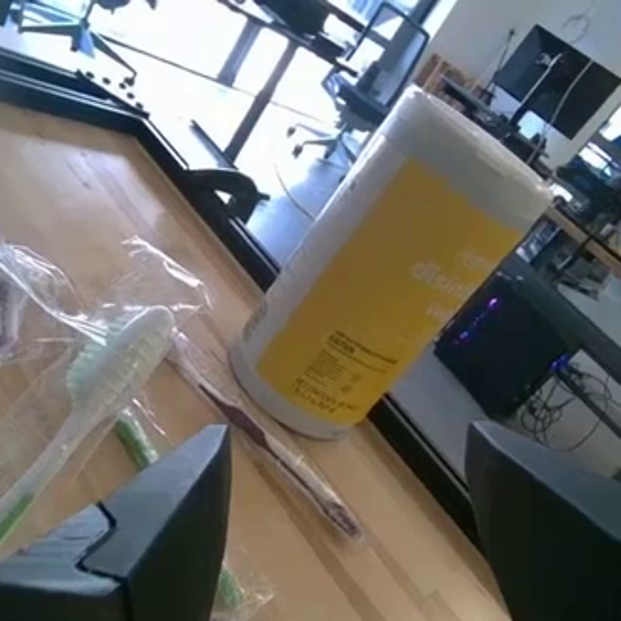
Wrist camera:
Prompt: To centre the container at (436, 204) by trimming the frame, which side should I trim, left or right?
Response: left

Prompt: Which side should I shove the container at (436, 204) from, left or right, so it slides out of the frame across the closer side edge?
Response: left

